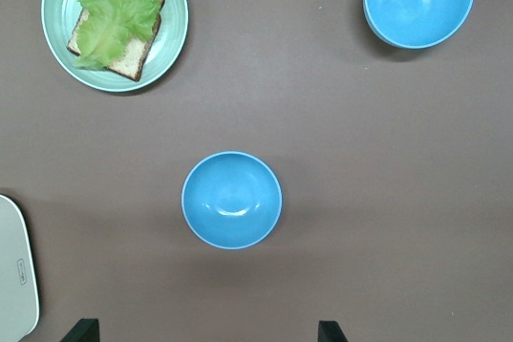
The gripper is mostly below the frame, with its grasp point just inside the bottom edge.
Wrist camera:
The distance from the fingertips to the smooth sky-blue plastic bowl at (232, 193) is 38 cm.
